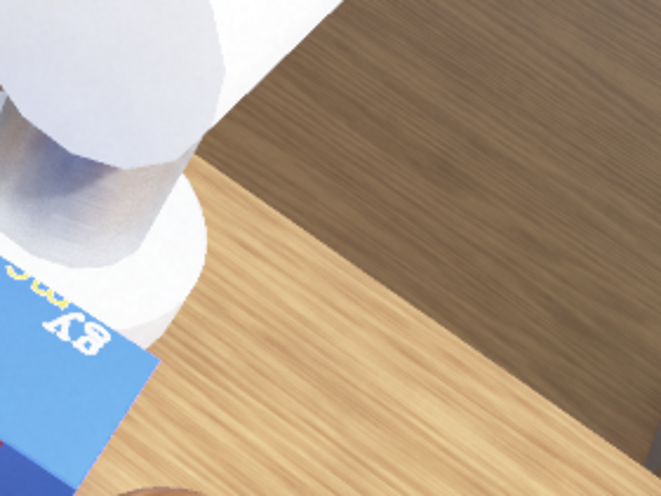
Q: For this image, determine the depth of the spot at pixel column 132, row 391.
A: 18.4 in from the camera.
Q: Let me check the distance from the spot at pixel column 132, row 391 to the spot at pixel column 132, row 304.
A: The distance is about 3.3 in.
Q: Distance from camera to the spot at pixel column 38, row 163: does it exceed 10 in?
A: Yes.
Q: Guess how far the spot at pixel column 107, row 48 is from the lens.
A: Around 17.5 in.
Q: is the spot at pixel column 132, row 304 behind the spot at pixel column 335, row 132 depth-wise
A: No.
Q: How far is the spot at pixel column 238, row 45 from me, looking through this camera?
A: 17.1 in or so.
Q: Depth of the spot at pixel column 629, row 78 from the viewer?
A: Maybe 81.8 in.
